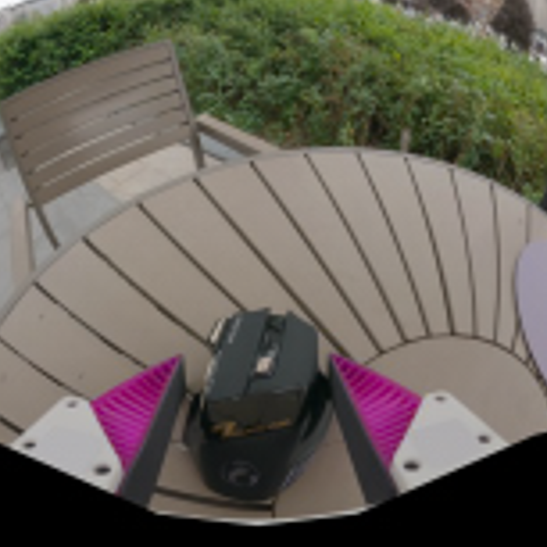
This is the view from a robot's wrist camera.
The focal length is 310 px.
Let me know the depth of point <162, 298>. Report lengths in meters. Roughly is fine. 0.24 meters
between the slatted wooden table near <287, 237> and point <319, 466> which is further from camera the slatted wooden table near <287, 237>
Point to a wooden chair, then give the depth in meters. <101, 112>, 0.60 meters
Say the depth of point <180, 241>. Report lengths in meters. Roughly is fine. 0.29 meters
